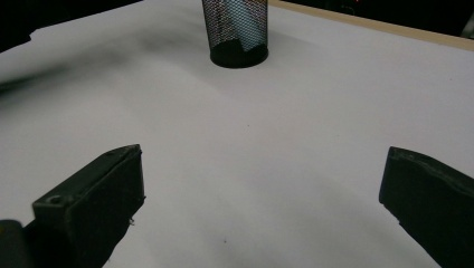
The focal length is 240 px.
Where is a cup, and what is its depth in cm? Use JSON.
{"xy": [235, 30], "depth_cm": 29.2}
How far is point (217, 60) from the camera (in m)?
0.326
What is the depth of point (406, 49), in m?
0.324
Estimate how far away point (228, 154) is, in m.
0.213
